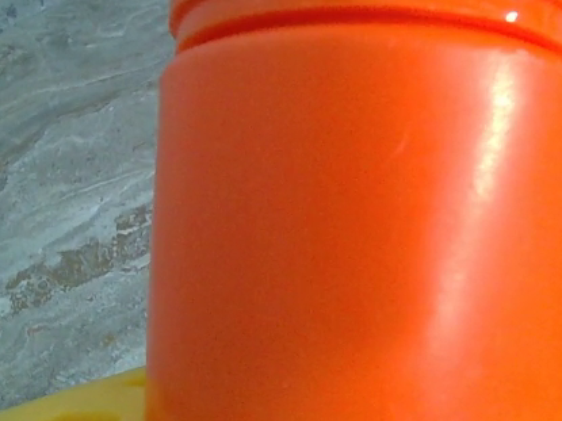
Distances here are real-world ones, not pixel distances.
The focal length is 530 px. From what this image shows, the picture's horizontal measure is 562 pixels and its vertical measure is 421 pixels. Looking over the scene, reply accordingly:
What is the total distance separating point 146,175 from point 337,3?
359 millimetres

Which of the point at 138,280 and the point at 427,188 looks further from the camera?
the point at 138,280

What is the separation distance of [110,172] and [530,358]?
370 millimetres

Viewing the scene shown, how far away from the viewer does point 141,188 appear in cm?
38.4

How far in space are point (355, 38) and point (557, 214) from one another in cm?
2.7

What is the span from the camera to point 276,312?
4.9 cm

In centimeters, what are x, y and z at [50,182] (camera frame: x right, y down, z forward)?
(-15.4, -2.0, 37.8)

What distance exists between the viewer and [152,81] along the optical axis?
45.3 cm

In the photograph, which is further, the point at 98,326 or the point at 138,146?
the point at 138,146

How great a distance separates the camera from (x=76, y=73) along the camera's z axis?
0.446 m

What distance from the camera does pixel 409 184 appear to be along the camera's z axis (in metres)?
0.046

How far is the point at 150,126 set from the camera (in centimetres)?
42.1

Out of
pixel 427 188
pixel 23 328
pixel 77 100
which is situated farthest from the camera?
pixel 77 100

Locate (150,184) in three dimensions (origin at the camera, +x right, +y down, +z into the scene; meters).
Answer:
(-0.090, -0.019, 0.388)

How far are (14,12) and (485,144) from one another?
54.1 cm

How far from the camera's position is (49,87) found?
433mm

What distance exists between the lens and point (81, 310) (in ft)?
1.070

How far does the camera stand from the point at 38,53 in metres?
0.455

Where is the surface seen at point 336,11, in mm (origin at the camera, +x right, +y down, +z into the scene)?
(5, -18, 48)

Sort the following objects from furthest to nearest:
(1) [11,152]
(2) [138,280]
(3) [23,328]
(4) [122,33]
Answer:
(4) [122,33]
(1) [11,152]
(2) [138,280]
(3) [23,328]

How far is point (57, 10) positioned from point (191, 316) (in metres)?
0.514

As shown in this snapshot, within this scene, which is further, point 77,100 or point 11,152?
point 77,100

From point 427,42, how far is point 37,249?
1.127ft
